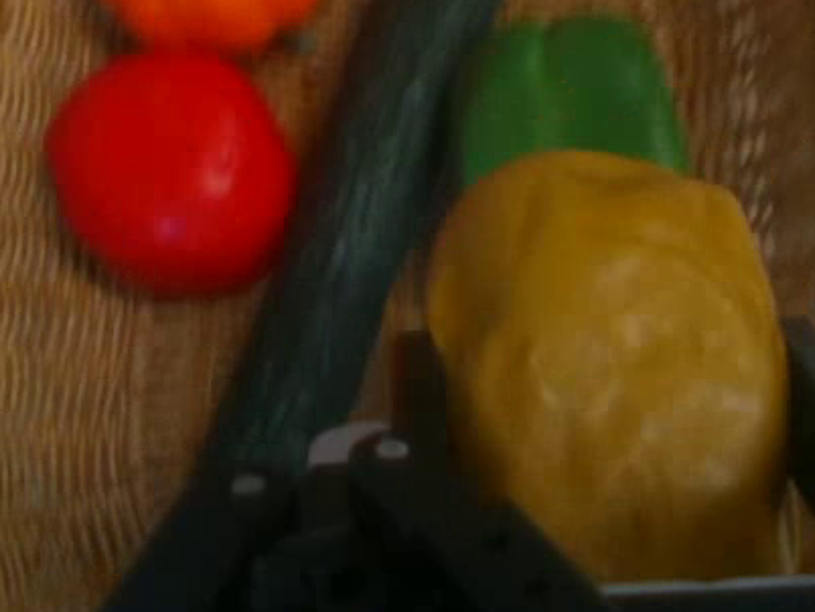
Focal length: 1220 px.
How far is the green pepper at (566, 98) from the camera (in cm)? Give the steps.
Real size ≈ 5.8 cm
Edge pixels: (454, 107), (670, 91)
Size in pixels = sqrt((670 - 454)^2 + (107 - 91)^2) = 217 px
Depth = focal length * real size / size in pixels = 1220 * 5.8 / 217 = 32.6 cm
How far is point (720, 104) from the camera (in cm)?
36.7
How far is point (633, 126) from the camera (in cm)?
32.1
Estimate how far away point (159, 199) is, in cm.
34.8
